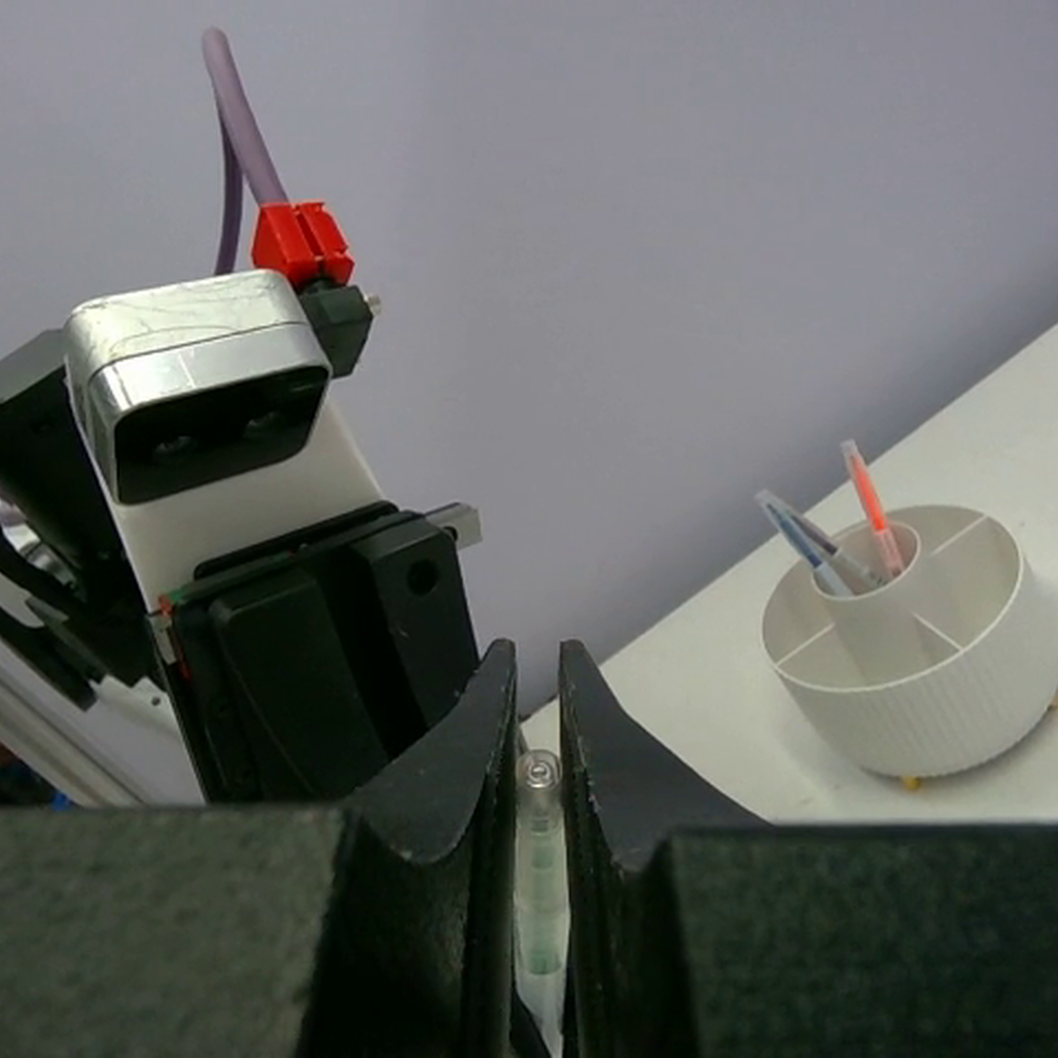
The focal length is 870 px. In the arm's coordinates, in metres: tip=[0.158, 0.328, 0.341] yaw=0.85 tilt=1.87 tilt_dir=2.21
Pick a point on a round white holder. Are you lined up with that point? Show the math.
Round white holder: pixel (929, 662)
Going straight down, the gripper lands: below the picture
Error right in the picture ~ 0.064 m
Error up in the picture ~ 0.251 m
Picture right, in the arm's axes = (cos(yaw), sin(yaw)) = (cos(0.85), sin(0.85)) = (0.660, 0.751)
Picture up, in the arm's axes = (-sin(yaw), cos(yaw)) = (-0.751, 0.660)
Move = error right * picture right + error up * picture up = 0.064 * (0.660, 0.751) + 0.251 * (-0.751, 0.660) = (-0.146, 0.214) m
Goal = tip + move = (0.158, 0.328) + (-0.146, 0.214) = (0.012, 0.542) m
Distance to move = sqrt((-0.146)**2 + 0.214**2) = 0.259 m
Lined up (within 0.02 m)? 0.259 >= 0.02, so no
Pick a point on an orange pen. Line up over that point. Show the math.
Orange pen: pixel (871, 512)
Going straight down, the gripper lands: below the picture
Error right in the picture ~ 0.078 m
Error up in the picture ~ 0.308 m
Picture right, in the arm's axes = (cos(yaw), sin(yaw)) = (cos(0.85), sin(0.85)) = (0.660, 0.751)
Picture up, in the arm's axes = (-sin(yaw), cos(yaw)) = (-0.751, 0.660)
Move = error right * picture right + error up * picture up = 0.078 * (0.660, 0.751) + 0.308 * (-0.751, 0.660) = (-0.180, 0.262) m
Goal = tip + move = (0.158, 0.328) + (-0.180, 0.262) = (-0.022, 0.590) m
Distance to move = sqrt((-0.180)**2 + 0.262**2) = 0.318 m
Already lined up (within 0.02 m)? 0.318 >= 0.02, so no
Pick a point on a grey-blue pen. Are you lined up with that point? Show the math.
Grey-blue pen: pixel (803, 541)
Going straight down, the gripper lands: below the picture
Error right in the picture ~ 0.038 m
Error up in the picture ~ 0.306 m
Picture right, in the arm's axes = (cos(yaw), sin(yaw)) = (cos(0.85), sin(0.85)) = (0.660, 0.751)
Picture up, in the arm's axes = (-sin(yaw), cos(yaw)) = (-0.751, 0.660)
Move = error right * picture right + error up * picture up = 0.038 * (0.660, 0.751) + 0.306 * (-0.751, 0.660) = (-0.205, 0.230) m
Goal = tip + move = (0.158, 0.328) + (-0.205, 0.230) = (-0.047, 0.558) m
Distance to move = sqrt((-0.205)**2 + 0.230**2) = 0.308 m
Lined up (within 0.02 m)? 0.308 >= 0.02, so no
